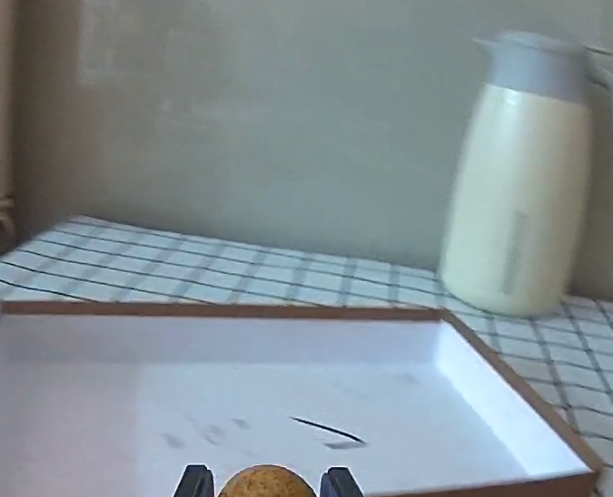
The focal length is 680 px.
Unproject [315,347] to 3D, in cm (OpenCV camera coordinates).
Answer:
(0.7, 7.2, 48.9)

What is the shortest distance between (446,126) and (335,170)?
133 mm

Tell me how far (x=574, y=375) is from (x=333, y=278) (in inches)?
10.20

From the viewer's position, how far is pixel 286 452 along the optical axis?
38.3cm

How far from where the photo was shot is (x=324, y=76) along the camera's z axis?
73.0 centimetres

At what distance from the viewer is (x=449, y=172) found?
2.423 ft

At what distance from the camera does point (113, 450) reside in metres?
0.36

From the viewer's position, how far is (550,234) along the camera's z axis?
0.62 metres

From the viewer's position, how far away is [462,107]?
0.72m

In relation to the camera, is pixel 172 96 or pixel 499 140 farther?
pixel 172 96

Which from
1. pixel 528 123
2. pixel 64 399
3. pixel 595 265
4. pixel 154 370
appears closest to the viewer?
pixel 64 399

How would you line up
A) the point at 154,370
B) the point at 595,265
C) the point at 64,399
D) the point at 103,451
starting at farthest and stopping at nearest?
the point at 595,265
the point at 154,370
the point at 64,399
the point at 103,451

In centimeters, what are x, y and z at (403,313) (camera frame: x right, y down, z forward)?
(7.3, 4.8, 50.3)

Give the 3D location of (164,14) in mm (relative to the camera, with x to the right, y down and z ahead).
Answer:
(-158, -271, 735)

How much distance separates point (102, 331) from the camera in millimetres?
446

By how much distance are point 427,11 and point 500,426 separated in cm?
46.4

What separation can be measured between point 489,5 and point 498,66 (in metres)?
0.11

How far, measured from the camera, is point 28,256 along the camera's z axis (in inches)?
25.22

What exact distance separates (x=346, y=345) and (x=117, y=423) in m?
0.18

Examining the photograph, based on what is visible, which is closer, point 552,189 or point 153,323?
point 153,323

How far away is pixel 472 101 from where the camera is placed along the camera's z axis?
0.71m

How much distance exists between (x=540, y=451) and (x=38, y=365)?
1.090ft
